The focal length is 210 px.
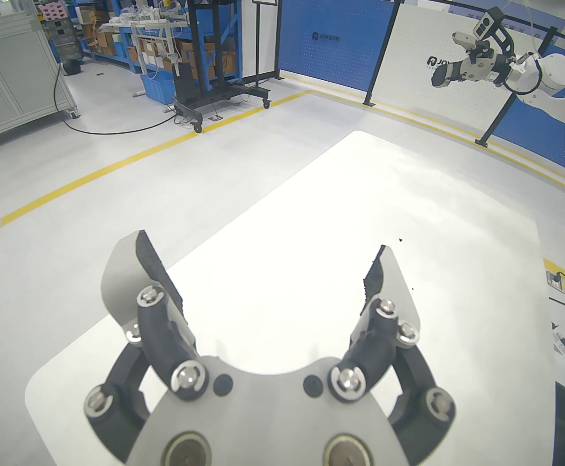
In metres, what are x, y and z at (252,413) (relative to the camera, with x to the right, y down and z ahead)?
(-0.004, 0.043, 0.050)

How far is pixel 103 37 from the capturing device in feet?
10.724

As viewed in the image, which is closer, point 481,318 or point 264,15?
point 481,318

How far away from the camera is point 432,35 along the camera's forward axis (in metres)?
1.961

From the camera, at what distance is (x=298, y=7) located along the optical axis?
2.542 m

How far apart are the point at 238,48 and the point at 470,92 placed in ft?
8.910

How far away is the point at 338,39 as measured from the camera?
252.1cm

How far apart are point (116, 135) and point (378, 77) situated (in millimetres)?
3023

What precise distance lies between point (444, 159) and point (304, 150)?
1406mm

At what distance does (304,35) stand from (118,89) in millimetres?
2631

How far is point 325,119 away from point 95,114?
2530 millimetres

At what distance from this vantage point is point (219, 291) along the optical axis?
31.4 centimetres

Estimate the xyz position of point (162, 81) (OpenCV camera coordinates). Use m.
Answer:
(-1.188, -1.722, 2.242)

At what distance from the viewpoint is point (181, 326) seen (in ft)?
0.271

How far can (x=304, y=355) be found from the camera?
0.877 ft

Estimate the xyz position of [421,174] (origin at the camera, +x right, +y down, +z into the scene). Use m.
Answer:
(0.435, -0.178, 0.590)

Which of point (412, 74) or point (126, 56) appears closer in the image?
point (412, 74)

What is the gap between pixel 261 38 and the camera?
268.4 centimetres

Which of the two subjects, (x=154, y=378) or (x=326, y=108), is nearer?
(x=154, y=378)

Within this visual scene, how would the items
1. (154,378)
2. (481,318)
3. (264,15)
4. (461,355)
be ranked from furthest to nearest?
(264,15) > (481,318) > (461,355) > (154,378)

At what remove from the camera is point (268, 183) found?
149.3cm

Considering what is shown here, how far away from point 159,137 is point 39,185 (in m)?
0.951

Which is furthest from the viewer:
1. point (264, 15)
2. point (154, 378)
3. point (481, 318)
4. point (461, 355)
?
point (264, 15)
